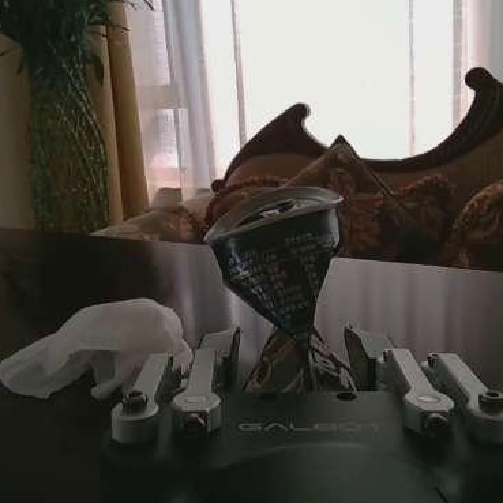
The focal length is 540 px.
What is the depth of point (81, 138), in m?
2.04
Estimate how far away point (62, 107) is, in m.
1.99
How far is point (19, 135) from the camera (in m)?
2.78
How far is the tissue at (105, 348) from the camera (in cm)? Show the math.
Physical size ≈ 9.1 cm
Opposite edges: (8, 388), (179, 319)
Apparent size = √((179 − 8)² + (388 − 319)²) = 184 px
Depth = focal length × physical size ÷ apparent size = 540 × 9.1 ÷ 184 = 26.7 cm
